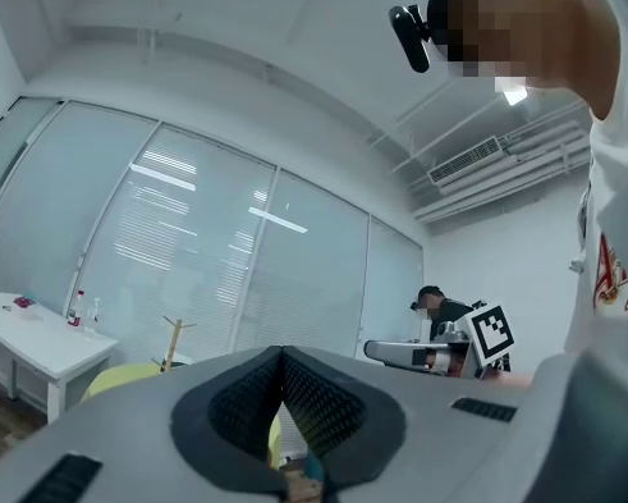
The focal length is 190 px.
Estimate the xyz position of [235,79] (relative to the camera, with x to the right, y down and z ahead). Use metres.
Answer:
(-0.763, -1.890, 1.579)

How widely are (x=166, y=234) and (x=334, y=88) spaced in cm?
218.2

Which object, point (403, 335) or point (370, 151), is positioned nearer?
point (403, 335)

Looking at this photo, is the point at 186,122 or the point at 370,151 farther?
the point at 370,151

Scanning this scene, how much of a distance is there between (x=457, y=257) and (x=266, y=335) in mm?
2559

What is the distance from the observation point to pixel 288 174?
1.652 m

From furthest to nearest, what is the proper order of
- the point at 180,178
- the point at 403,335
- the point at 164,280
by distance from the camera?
the point at 403,335, the point at 180,178, the point at 164,280

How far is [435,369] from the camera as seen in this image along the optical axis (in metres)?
0.209

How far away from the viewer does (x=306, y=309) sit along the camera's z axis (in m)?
1.443

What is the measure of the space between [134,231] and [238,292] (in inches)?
31.83

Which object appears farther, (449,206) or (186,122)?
(449,206)

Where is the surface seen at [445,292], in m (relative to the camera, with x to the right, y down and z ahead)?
(1.690, 0.506, 2.276)

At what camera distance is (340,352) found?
1528 millimetres

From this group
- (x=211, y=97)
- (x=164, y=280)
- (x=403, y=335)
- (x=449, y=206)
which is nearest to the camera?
(x=164, y=280)

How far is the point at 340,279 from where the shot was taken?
5.536 feet

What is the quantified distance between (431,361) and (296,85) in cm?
271.0

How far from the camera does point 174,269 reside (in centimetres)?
101.0

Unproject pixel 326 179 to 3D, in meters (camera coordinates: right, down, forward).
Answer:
(0.140, -0.715, 1.885)

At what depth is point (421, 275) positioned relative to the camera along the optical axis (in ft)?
8.061

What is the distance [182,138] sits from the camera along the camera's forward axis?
1.190m

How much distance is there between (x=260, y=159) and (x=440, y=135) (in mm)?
2227

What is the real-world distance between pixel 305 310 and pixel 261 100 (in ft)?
6.943

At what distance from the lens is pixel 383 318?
1880mm
